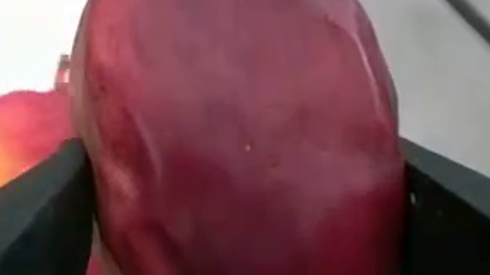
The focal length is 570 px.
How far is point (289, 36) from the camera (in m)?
0.09
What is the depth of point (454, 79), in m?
1.46
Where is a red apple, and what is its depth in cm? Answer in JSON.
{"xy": [234, 162], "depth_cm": 8.3}
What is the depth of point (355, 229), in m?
0.08
